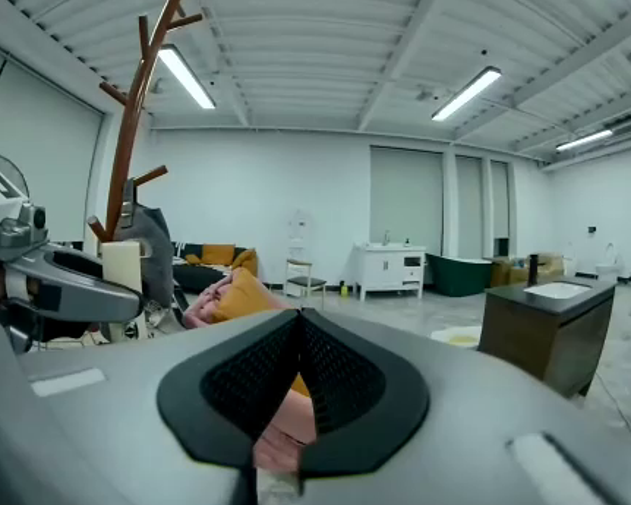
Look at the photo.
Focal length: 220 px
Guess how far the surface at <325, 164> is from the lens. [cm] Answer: 339.8 cm
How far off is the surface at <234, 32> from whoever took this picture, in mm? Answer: 1340 mm
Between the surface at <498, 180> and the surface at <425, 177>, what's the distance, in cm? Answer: 178.9 cm
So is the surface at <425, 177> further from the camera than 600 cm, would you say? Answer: No
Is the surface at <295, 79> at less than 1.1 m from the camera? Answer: No
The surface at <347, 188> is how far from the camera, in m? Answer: 3.472 m
